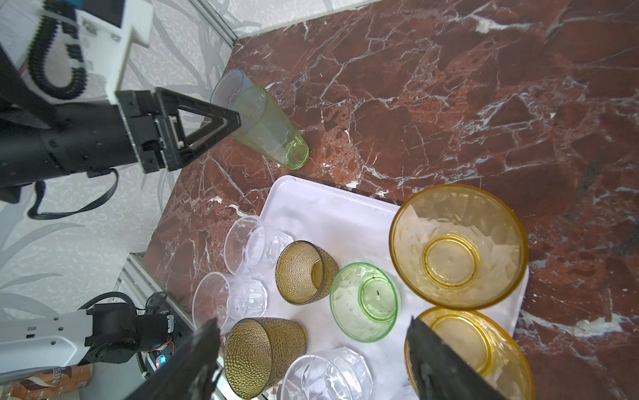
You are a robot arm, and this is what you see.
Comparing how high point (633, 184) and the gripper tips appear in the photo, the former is higher.
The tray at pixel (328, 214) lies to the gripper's right.
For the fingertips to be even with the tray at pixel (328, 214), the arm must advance 0.27m.
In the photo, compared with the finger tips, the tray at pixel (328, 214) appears higher.
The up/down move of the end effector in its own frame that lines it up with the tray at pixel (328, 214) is 0.10m down.
